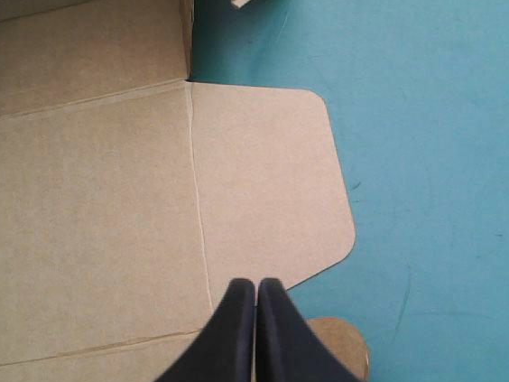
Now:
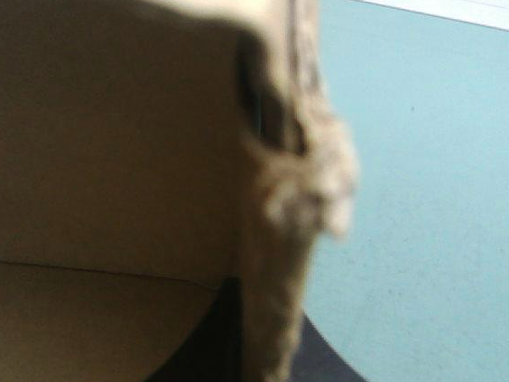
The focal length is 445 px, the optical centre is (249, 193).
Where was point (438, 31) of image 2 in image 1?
out of view
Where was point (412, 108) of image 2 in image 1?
out of view
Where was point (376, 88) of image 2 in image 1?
out of view
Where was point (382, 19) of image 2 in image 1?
out of view
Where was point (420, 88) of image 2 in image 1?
out of view
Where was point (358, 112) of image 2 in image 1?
out of view
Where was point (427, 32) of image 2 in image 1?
out of view
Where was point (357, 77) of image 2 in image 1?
out of view
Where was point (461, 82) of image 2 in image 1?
out of view
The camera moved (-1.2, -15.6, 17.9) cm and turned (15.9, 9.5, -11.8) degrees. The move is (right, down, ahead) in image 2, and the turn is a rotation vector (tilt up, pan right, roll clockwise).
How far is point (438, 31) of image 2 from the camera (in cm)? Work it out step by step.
In image 1: out of view, so can't triangulate
Depth by eye ≈ 40.4 cm
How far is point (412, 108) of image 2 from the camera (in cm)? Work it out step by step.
In image 1: out of view, so can't triangulate
Depth by eye ≈ 34.0 cm
